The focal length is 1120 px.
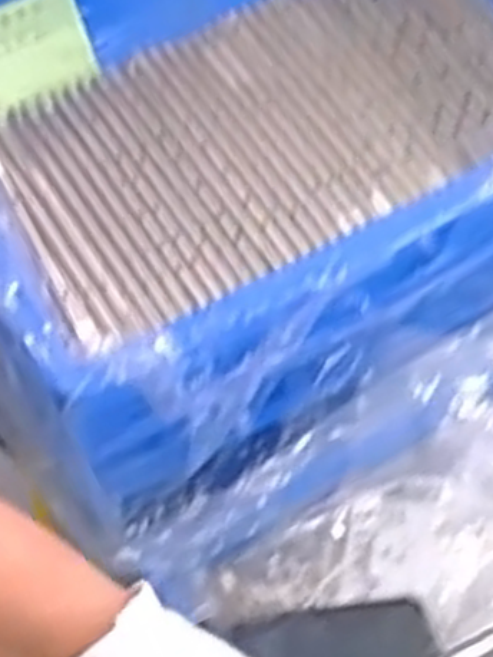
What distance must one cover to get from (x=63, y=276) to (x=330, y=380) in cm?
16.9

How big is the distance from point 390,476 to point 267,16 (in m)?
0.321

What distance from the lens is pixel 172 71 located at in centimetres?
72.6

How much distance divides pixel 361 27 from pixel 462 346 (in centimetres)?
22.5

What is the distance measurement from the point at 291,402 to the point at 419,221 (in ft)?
0.448

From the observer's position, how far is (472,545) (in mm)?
772

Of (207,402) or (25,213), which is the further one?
(25,213)

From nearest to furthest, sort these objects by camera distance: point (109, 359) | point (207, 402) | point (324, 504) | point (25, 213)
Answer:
point (109, 359), point (207, 402), point (25, 213), point (324, 504)

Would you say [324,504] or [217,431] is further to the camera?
[324,504]

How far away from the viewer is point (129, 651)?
338 mm

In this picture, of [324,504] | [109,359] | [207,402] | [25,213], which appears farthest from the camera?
[324,504]

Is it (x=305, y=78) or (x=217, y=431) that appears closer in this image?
(x=217, y=431)

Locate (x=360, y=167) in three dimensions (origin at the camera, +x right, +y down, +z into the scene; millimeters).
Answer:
(70, -99, 701)

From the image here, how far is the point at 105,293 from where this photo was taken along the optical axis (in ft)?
2.152

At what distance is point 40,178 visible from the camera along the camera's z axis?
68.5 centimetres

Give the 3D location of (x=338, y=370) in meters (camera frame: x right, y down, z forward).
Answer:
(0.054, 0.025, 0.671)

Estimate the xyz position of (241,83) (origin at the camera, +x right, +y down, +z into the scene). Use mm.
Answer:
(-4, -157, 728)

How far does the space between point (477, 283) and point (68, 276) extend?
24.4 centimetres

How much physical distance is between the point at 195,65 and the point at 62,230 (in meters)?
0.147

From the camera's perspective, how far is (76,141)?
706mm

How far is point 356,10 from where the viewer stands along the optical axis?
750mm

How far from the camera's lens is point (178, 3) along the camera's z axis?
2.589ft

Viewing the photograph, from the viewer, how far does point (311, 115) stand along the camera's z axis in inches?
28.34
